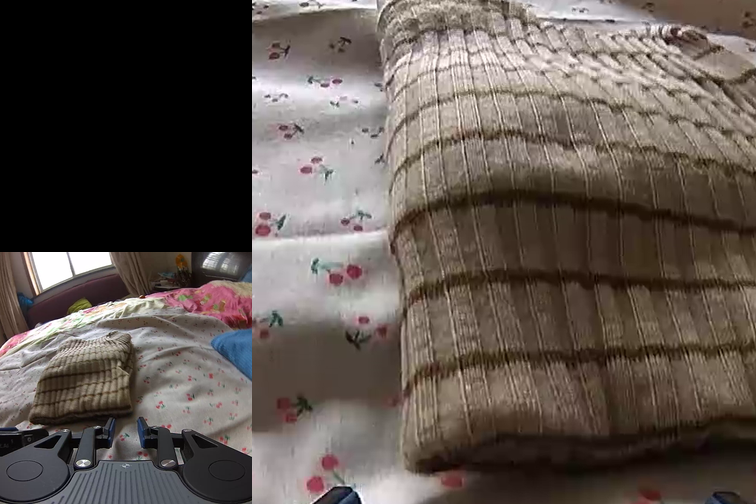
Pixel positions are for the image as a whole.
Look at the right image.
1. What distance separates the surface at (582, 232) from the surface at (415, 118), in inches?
I'd say 3.0 inches.
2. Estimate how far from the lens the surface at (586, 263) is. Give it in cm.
Looks like 21.0 centimetres.
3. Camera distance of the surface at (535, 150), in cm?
22.1 centimetres or so.
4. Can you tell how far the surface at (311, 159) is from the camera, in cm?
29.0 centimetres from the camera.
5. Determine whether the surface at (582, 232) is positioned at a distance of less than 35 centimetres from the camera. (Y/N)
Y.
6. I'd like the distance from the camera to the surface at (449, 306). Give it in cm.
Roughly 19.1 centimetres.
